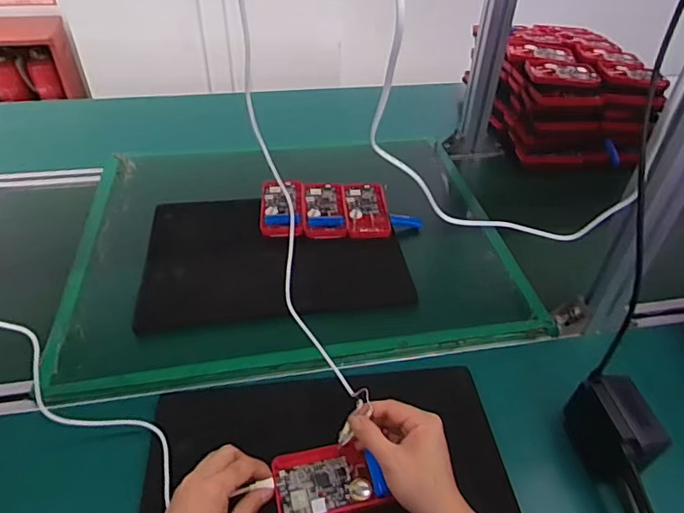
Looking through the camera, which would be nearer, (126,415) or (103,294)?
(126,415)

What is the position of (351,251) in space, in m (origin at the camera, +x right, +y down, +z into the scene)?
(0.013, -0.008, 0.725)

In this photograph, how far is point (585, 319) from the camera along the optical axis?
631 millimetres

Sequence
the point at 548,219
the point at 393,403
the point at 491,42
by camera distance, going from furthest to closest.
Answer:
the point at 548,219
the point at 491,42
the point at 393,403

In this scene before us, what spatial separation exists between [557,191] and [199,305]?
2.215ft

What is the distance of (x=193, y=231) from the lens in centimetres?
73.1

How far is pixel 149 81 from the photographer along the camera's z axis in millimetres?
1901

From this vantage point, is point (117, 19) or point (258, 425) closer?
point (258, 425)

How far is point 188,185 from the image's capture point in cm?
81.8

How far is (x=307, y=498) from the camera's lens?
1.534 feet

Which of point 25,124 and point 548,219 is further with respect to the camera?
point 25,124

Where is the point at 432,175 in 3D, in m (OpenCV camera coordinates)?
(0.164, -0.146, 0.917)

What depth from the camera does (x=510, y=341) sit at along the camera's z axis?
2.095 ft

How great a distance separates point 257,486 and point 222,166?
55.1 centimetres

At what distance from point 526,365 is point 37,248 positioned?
78.7 cm

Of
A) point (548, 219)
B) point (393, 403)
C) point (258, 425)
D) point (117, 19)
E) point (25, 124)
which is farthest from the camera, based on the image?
point (117, 19)

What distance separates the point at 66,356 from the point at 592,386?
56.4cm

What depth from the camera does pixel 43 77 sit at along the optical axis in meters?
2.07

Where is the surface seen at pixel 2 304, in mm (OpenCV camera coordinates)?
(-547, 77, 846)

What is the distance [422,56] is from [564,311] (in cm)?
86.8

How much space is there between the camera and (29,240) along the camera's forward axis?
863mm

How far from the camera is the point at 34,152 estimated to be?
148.5 cm

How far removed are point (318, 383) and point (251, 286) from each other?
18.5 centimetres
